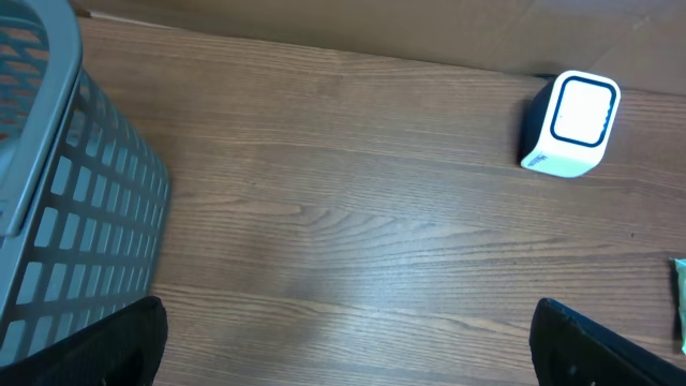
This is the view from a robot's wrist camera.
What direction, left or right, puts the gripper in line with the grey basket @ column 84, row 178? Left
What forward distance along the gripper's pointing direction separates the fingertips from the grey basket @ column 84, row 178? 7 inches
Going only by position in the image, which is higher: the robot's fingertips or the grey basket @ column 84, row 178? The grey basket @ column 84, row 178
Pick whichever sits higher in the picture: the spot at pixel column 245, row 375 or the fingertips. The fingertips
